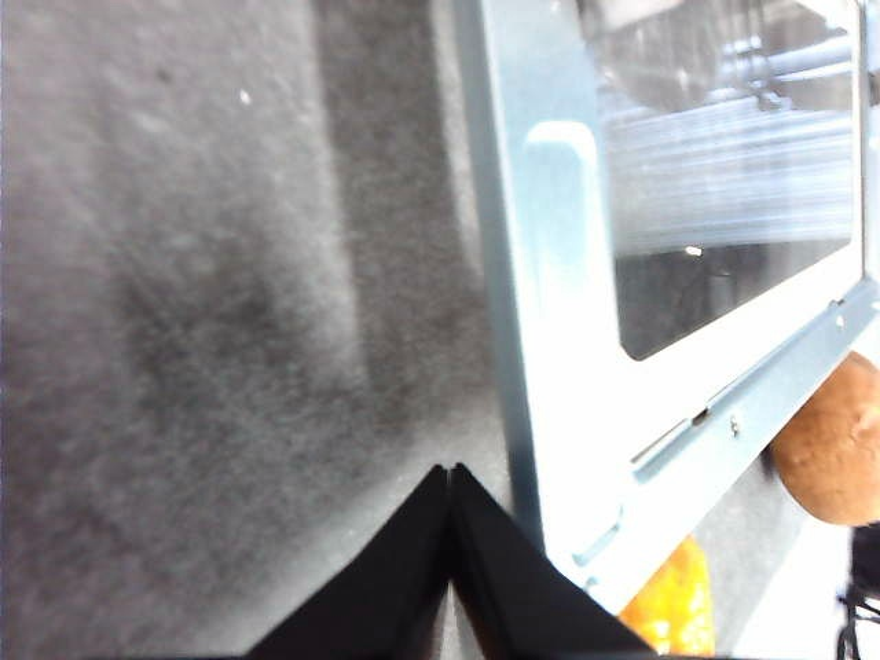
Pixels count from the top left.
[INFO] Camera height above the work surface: 10 centimetres
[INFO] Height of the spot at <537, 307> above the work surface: 4 centimetres
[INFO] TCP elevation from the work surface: 2 centimetres
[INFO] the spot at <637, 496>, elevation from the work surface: 4 centimetres
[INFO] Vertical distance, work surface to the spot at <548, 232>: 4 centimetres
